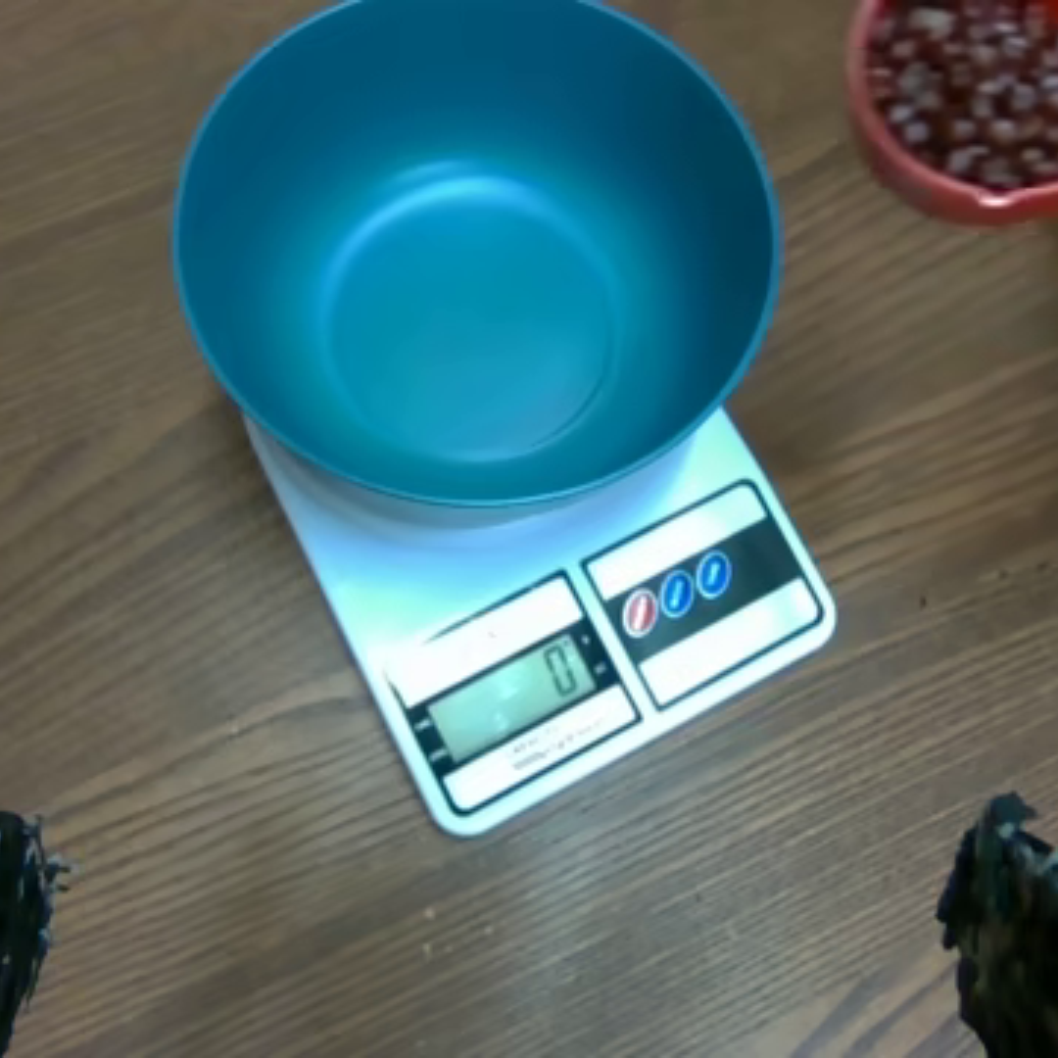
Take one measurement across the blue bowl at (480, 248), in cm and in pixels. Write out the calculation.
Actual size ~ 16.7 cm
Edges: (174, 252), (777, 252)
Size in the image = 777 - 174 = 603 px
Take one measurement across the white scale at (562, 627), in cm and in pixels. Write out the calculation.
Actual size ~ 15.2 cm
Edges: (347, 639), (741, 442)
Size in the image = sqrt((741 - 347)**2 + (639 - 442)**2) = 441 px
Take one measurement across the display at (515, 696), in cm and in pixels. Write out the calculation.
Actual size ~ 5.2 cm
Edges: (442, 734), (583, 661)
Size in the image = sqrt((583 - 442)**2 + (734 - 661)**2) = 159 px
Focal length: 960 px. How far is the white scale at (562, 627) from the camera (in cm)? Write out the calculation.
Depth = focal length * actual size / size in the image = 960 * 15.2 / 441 = 33.1 cm
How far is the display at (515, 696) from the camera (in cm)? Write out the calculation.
Depth = focal length * actual size / size in the image = 960 * 5.2 / 159 = 31.4 cm
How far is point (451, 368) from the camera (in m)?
0.322
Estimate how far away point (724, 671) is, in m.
0.320
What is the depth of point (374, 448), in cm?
31.0
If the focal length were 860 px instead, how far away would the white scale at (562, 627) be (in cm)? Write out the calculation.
Depth = focal length * actual size / size in the image = 860 * 15.2 / 441 = 29.6 cm
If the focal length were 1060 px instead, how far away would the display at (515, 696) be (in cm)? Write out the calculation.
Depth = focal length * actual size / size in the image = 1060 * 5.2 / 159 = 34.7 cm
